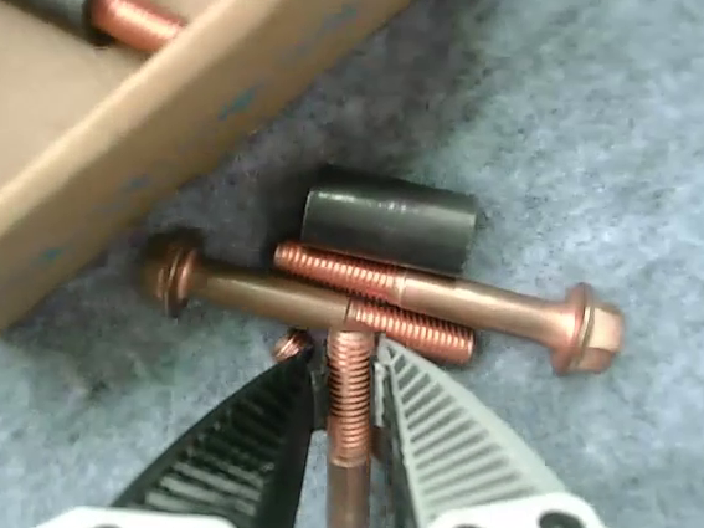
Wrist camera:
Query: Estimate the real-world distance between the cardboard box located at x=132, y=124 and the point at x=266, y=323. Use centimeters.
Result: 6.6 cm
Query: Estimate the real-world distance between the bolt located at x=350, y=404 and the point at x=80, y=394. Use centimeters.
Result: 7.1 cm
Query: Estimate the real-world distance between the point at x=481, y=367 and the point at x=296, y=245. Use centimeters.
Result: 5.1 cm
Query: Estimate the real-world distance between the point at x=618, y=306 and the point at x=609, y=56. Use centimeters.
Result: 5.3 cm
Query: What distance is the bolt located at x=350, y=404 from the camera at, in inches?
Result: 4.6 in
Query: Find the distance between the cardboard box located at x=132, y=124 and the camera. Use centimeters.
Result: 7.5 cm
